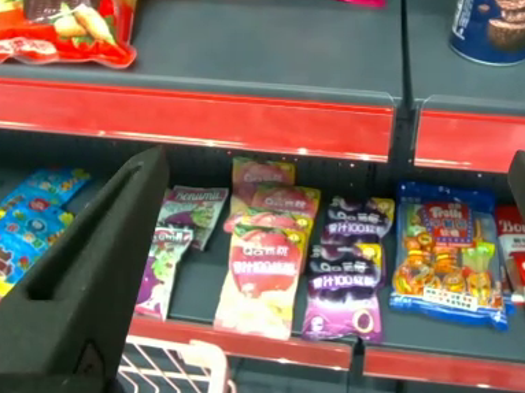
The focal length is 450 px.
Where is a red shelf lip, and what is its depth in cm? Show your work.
Location: (161, 115)
Edge pixels: (128, 138), (132, 87)
Apparent size = sqrt((132 - 128)**2 + (138 - 87)**2) = 51 px
True size ~ 4.0 cm
Depth = focal length * true size / apparent size = 450 * 4.0 / 51 = 35.3 cm
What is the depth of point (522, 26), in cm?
34.2
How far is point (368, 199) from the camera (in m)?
0.763
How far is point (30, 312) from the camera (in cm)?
7.5
